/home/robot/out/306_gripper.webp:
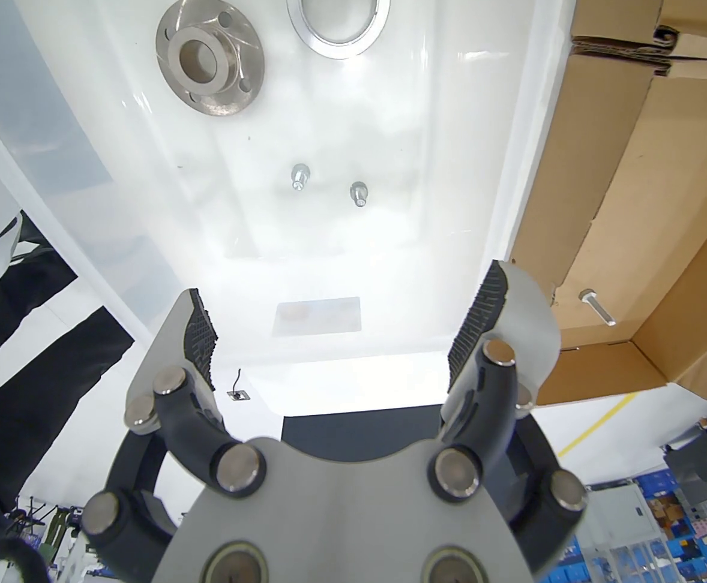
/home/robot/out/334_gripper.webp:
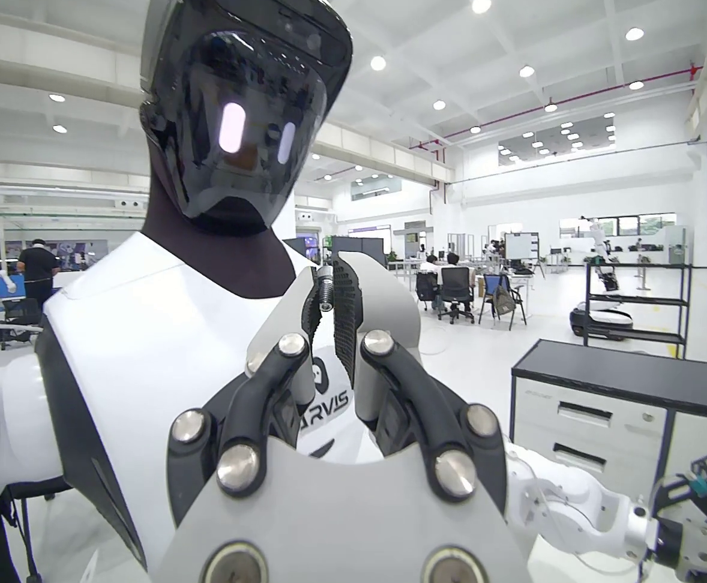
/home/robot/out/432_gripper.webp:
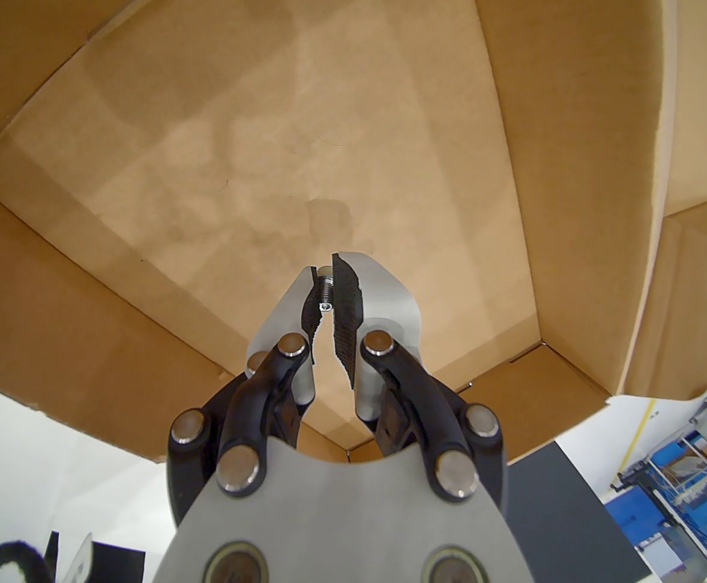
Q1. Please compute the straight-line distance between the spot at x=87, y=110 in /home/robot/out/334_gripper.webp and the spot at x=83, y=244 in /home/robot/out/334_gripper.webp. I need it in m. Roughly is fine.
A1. 2.28 m.

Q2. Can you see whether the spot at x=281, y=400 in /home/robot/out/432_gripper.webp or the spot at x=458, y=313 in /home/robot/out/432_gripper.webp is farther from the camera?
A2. The spot at x=458, y=313 in /home/robot/out/432_gripper.webp.

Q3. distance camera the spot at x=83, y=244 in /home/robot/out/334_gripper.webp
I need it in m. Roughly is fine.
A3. 4.81 m.

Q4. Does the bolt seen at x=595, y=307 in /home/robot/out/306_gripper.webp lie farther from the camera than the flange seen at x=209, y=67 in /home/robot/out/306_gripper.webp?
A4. Yes.

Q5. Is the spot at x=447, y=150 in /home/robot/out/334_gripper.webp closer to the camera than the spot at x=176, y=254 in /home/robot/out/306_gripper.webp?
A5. No.

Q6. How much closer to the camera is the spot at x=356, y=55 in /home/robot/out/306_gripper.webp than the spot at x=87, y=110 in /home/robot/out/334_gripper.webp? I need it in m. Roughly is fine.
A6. 3.57 m.

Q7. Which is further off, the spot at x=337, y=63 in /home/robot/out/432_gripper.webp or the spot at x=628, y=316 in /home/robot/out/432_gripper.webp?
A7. The spot at x=628, y=316 in /home/robot/out/432_gripper.webp.

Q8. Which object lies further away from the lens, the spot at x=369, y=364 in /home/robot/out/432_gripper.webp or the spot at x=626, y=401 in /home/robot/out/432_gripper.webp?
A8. The spot at x=626, y=401 in /home/robot/out/432_gripper.webp.

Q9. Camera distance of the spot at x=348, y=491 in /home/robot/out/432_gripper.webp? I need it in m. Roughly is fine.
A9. 0.06 m.

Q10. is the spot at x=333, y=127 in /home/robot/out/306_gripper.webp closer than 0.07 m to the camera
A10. No.

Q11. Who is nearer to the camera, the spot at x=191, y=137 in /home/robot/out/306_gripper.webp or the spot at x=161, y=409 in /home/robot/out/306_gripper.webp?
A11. The spot at x=161, y=409 in /home/robot/out/306_gripper.webp.

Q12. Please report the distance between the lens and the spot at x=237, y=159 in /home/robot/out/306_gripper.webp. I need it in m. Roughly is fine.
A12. 0.19 m.

